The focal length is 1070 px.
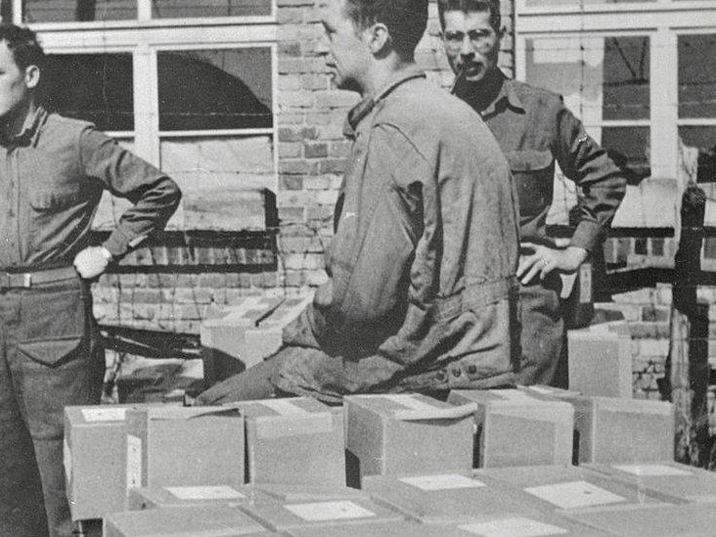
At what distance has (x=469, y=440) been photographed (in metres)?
2.85

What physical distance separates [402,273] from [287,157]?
1.22m

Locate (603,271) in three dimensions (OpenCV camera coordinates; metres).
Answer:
(0.97, 0.01, 4.24)

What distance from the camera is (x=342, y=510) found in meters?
2.27

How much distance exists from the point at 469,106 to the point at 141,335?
1671mm

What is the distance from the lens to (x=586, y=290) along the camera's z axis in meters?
4.09

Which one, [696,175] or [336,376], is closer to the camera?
[336,376]

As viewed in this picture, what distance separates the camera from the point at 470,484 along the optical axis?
98.2 inches

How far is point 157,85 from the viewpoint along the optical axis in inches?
181

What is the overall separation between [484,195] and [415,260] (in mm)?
335

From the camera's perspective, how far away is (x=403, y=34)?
370 centimetres

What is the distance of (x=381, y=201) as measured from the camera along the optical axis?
336cm

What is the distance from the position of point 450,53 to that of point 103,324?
1824 mm

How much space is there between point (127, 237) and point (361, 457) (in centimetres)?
154

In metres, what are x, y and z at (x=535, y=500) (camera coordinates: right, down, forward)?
(0.39, 0.51, 2.36)

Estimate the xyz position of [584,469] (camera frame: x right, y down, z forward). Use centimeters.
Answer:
(56, 50, 266)

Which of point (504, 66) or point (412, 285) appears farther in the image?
point (504, 66)

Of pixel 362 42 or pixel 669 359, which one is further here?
pixel 669 359

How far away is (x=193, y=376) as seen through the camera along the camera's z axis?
14.8 feet

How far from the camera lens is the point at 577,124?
4.16 metres

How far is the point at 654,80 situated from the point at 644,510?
2620mm
